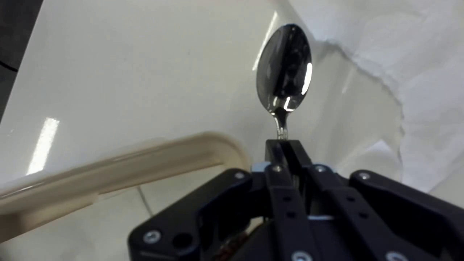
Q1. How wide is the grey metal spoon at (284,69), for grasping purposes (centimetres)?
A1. roughly 3.4 centimetres

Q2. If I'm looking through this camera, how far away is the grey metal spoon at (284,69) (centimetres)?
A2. roughly 16.0 centimetres

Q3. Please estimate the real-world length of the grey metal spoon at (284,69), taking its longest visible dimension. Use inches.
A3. roughly 2.2 inches

